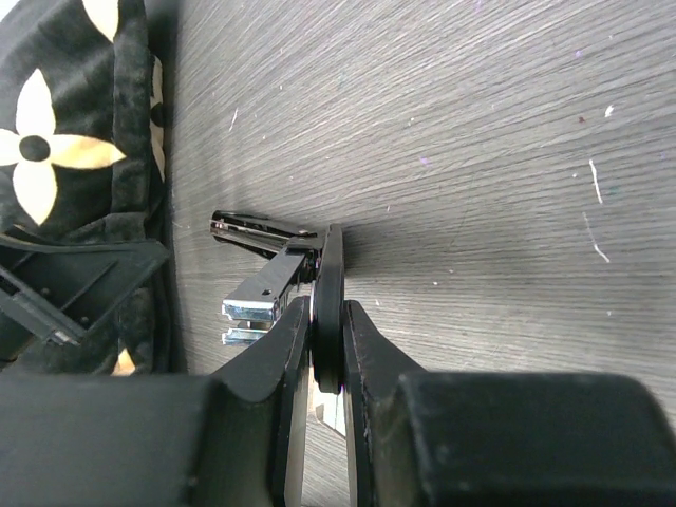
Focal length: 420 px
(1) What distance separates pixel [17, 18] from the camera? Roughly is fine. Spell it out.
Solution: forty-six centimetres
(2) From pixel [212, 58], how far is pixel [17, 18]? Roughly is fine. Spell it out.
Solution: twenty-five centimetres
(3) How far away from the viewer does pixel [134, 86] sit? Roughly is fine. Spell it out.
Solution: forty-six centimetres
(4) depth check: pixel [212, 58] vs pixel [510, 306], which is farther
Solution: pixel [212, 58]
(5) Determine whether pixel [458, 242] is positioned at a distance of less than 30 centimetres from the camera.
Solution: yes
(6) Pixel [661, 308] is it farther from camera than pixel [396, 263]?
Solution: no
